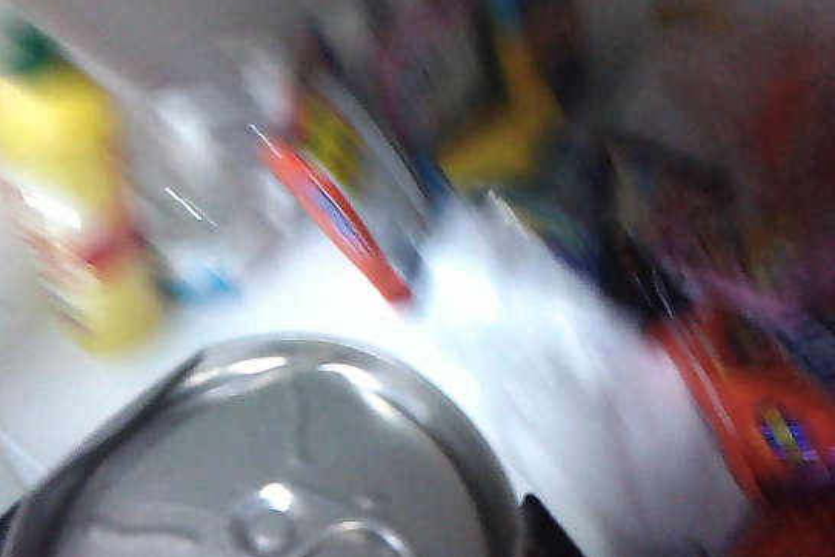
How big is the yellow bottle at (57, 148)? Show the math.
True span ≈ 20.0 cm
Endpoints: (7, 24), (136, 341)
Span in pixels = √((136 − 7)² + (341 − 24)²) = 342 px
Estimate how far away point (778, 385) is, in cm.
35.6
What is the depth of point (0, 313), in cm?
41.3
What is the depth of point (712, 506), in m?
0.368
